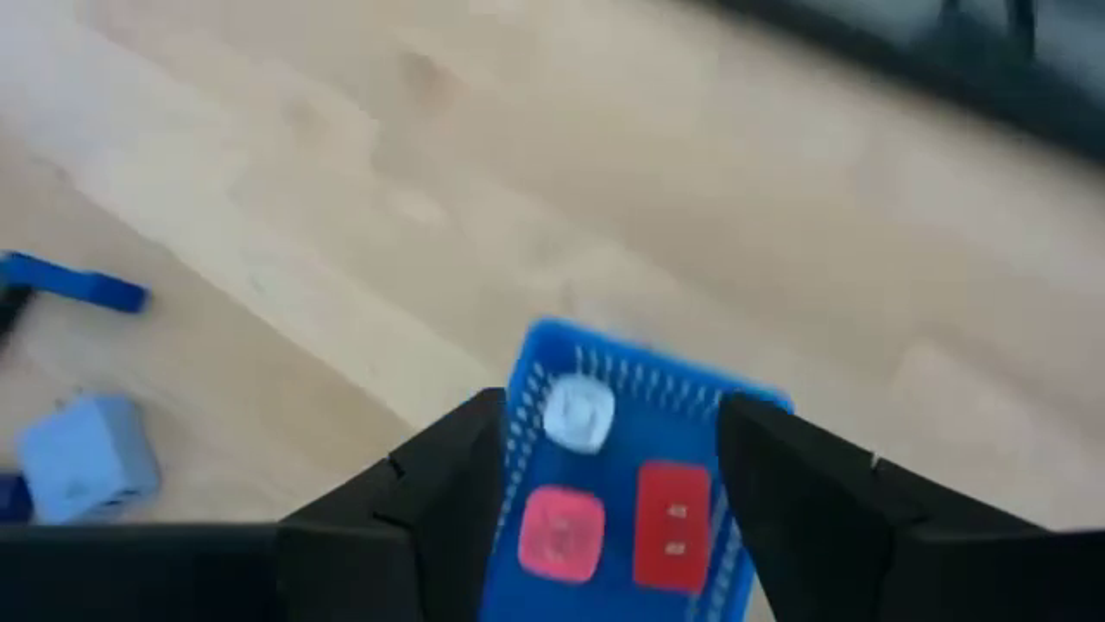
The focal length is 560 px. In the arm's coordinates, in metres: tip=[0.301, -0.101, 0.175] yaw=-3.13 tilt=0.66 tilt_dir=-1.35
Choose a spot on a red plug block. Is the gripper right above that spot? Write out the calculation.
Red plug block: pixel (674, 484)
Going straight down, the gripper lands at: (632, 446)
Gap right in the picture ≈ 0.017 m
Gap up in the picture ≈ -0.016 m
Picture right, in the arm's axes = (cos(yaw), sin(yaw)) = (cos(-3.13), sin(-3.13)) = (-1.000, -0.012)
Picture up, in the arm's axes = (-sin(yaw), cos(yaw)) = (0.012, -1.000)
Move = gap right * picture right + gap up * picture up = 0.017 * (-1.000, -0.012) + (-0.016) * (0.012, -1.000) = (-0.017, 0.016) m
New position = tip + move = (0.301, -0.101) + (-0.017, 0.016) = (0.284, -0.085) m
Distance to move = sqrt((-0.017)^2 + 0.016^2) = 0.023 m
Lined up (within 0.02 m)? 0.023 >= 0.02, so no
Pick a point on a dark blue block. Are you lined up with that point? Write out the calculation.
Dark blue block: pixel (94, 287)
Going straight down, the gripper lands at: (632, 446)
Gap right in the picture ≈ -0.284 m
Gap up in the picture ≈ 0.082 m
Picture right, in the arm's axes = (cos(yaw), sin(yaw)) = (cos(-3.13), sin(-3.13)) = (-1.000, -0.012)
Picture up, in the arm's axes = (-sin(yaw), cos(yaw)) = (0.012, -1.000)
Move = gap right * picture right + gap up * picture up = -0.284 * (-1.000, -0.012) + 0.082 * (0.012, -1.000) = (0.285, -0.079) m
New position = tip + move = (0.301, -0.101) + (0.285, -0.079) = (0.586, -0.180) m
Distance to move = sqrt(0.285^2 + (-0.079)^2) = 0.296 m
Lined up (within 0.02 m)? 0.296 >= 0.02, so no
